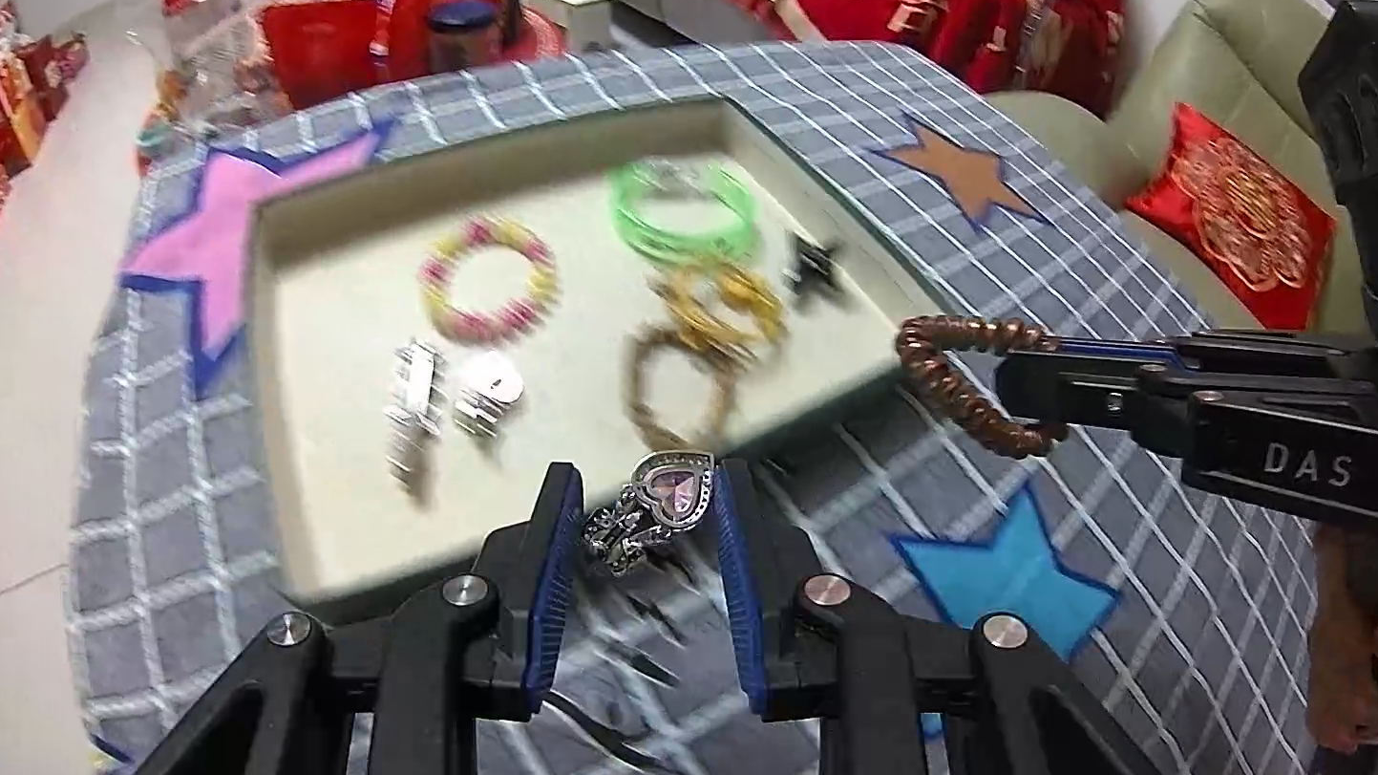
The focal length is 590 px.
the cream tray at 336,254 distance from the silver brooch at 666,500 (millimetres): 237
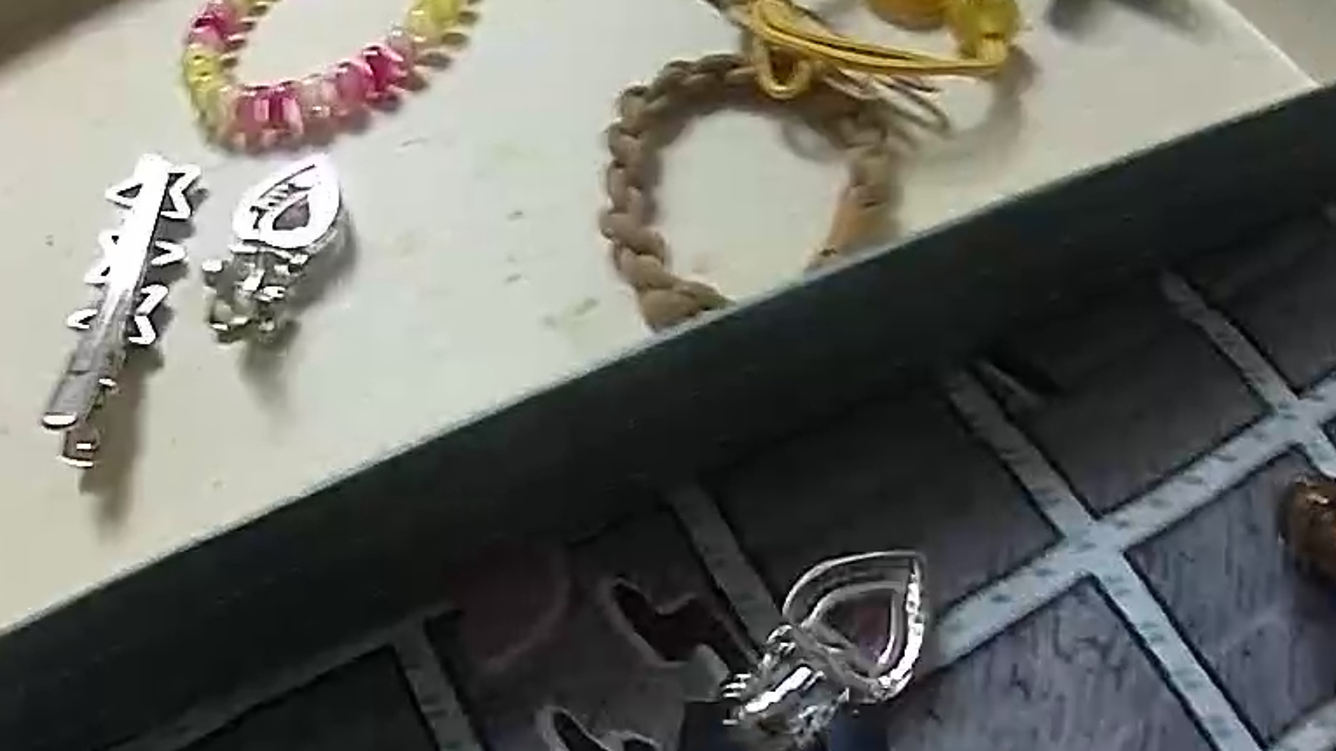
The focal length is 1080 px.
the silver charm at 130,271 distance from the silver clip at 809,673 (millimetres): 131
